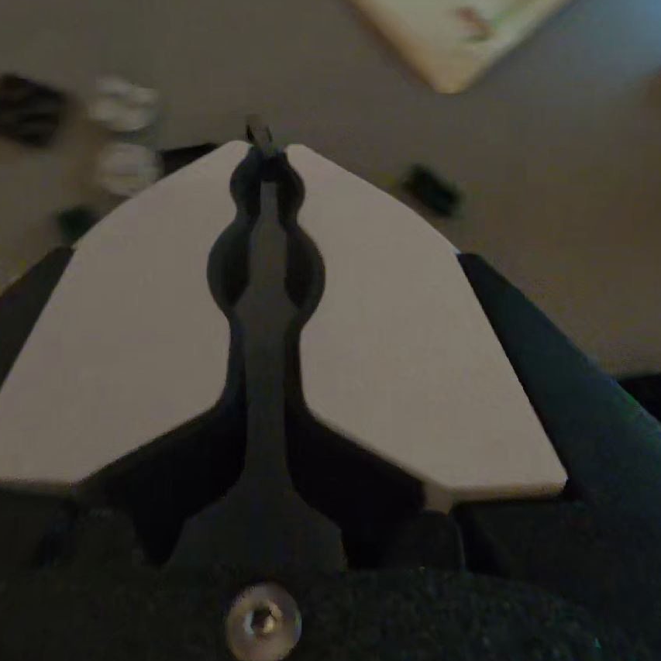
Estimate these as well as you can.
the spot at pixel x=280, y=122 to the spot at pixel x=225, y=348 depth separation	9 cm
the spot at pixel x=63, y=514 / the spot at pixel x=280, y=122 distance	13 cm
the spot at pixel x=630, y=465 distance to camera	7 cm
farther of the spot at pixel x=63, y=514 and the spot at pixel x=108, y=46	the spot at pixel x=108, y=46
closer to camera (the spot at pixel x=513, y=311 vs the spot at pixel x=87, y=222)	the spot at pixel x=513, y=311
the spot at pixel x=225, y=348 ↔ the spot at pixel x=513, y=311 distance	4 cm
